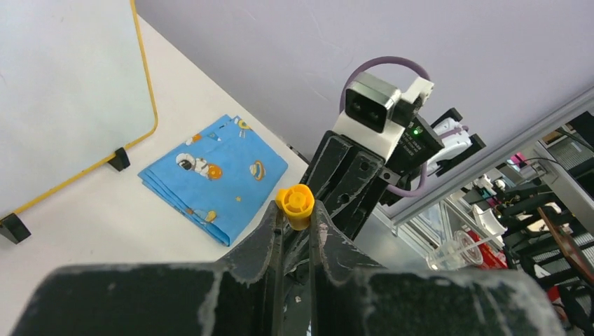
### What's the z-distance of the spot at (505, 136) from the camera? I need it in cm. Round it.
70 cm

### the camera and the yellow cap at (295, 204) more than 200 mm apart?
no

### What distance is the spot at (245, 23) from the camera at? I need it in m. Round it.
0.73 m

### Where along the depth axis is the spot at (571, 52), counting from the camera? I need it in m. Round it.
0.58 m

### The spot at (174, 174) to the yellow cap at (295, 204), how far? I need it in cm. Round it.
44 cm

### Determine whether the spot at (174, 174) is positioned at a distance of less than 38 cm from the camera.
no

